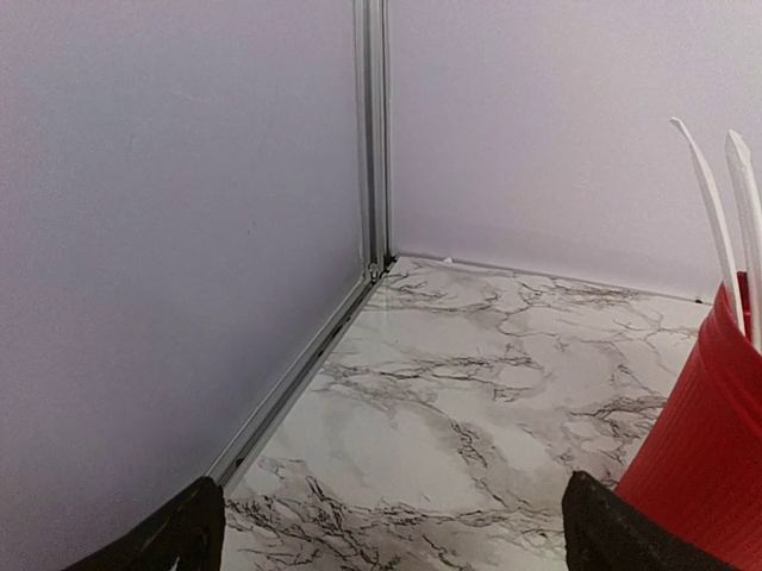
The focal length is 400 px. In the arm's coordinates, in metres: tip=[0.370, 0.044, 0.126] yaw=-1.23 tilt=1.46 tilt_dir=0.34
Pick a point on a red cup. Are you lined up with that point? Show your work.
Red cup: at (694, 475)
Where the gripper would land if lowered vertically: below the picture
Offset right in the picture ≈ 0.114 m
Offset up in the picture ≈ 0.007 m
Picture right, in the arm's axes = (cos(yaw), sin(yaw)) = (cos(-1.23), sin(-1.23)) = (0.334, -0.942)
Picture up, in the arm's axes = (-sin(yaw), cos(yaw)) = (0.942, 0.334)
Move = offset right × picture right + offset up × picture up = 0.114 × (0.334, -0.942) + 0.007 × (0.942, 0.334) = (0.045, -0.105) m
Target = tip + move = (0.370, 0.044) + (0.045, -0.105) = (0.415, -0.061) m
Distance to move = √(0.045² + (-0.105)²) = 0.114 m
Lined up (within 0.02 m)? 0.114 ≥ 0.02, so no
